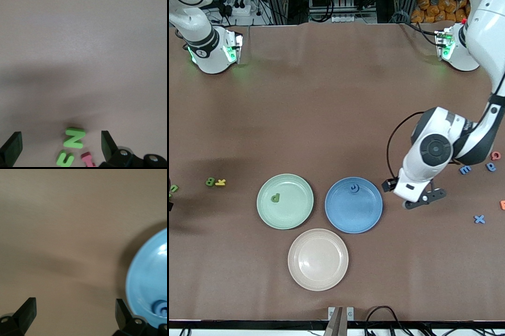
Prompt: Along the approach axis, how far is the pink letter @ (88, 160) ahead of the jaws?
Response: Around 4.8 centimetres forward.

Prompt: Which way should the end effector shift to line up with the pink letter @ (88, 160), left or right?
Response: The answer is right.

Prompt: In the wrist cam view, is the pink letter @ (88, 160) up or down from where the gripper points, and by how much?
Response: 7.2 centimetres down.

